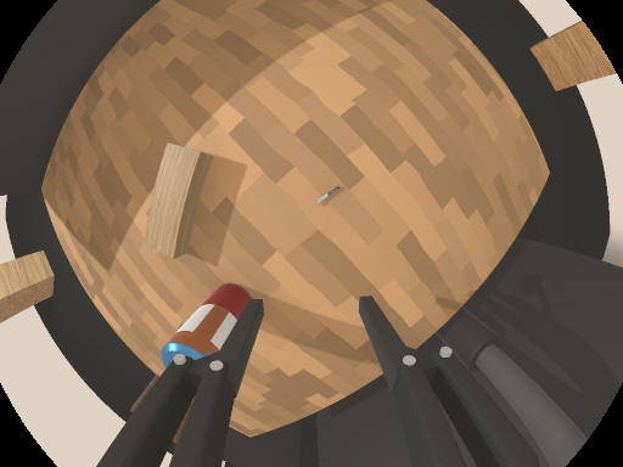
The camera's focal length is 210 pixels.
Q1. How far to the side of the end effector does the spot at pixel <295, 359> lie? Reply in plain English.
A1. The horizontal offset in the image from the tool tip to the spot at pixel <295, 359> is 2.2 centimetres to the left.

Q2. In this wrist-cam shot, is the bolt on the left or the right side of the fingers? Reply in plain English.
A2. The bolt lies to the gripper's right.

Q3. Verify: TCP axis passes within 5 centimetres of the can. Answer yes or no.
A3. No.

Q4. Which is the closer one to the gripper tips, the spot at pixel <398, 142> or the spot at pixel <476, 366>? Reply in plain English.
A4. Weighing the spot at pixel <398, 142> against the spot at pixel <476, 366>, the one closer to the hand is the spot at pixel <398, 142>.

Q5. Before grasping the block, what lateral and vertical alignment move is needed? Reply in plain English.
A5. Getting the TCP in line with the block takes 14.7 centimetres to the left and 5.9 centimetres up.

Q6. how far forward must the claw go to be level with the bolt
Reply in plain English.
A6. Projected onto the approach axis, the distance from the fingertips to the bolt comes to 13.1 centimetres.

